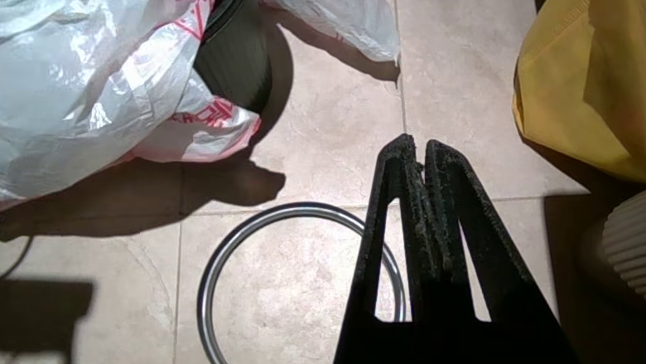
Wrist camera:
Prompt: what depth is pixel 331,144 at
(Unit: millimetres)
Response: The camera is 739 mm from pixel 331,144.

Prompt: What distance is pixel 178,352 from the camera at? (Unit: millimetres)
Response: Its depth is about 672 mm.

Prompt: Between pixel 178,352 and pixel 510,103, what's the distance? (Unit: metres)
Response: I get 0.553 m.

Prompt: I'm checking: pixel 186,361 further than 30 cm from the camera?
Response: yes

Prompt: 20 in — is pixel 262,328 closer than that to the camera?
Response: no

